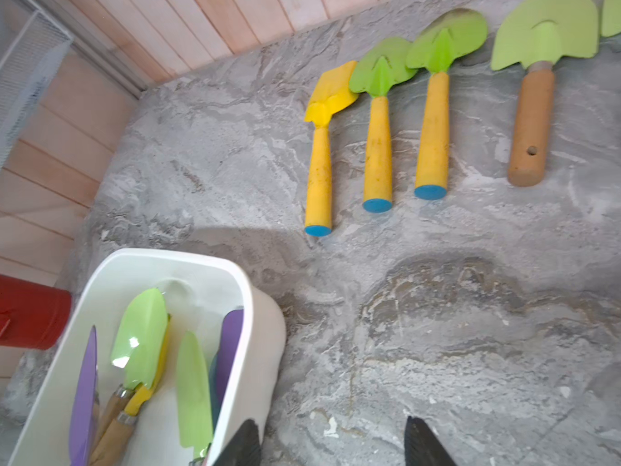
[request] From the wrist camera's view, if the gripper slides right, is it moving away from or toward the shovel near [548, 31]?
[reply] toward
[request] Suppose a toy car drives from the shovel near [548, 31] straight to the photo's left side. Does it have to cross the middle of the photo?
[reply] yes
